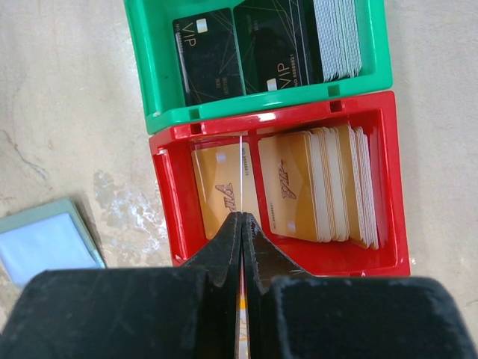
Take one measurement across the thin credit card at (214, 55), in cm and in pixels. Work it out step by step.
Actual size ~ 5.1 cm
Opposite edges: (180, 61), (236, 52)
Apparent size = sqrt((236 - 180)**2 + (61 - 52)**2) = 57 px
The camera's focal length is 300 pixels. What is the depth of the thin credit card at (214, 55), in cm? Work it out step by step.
Distance from the camera = focal length * actual size / apparent size = 300 * 5.1 / 57 = 26.8 cm
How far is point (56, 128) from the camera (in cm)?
29.0
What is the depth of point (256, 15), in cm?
23.9
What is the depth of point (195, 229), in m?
0.262
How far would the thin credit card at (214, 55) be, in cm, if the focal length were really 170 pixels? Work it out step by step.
Distance from the camera = focal length * actual size / apparent size = 170 * 5.1 / 57 = 15.2 cm
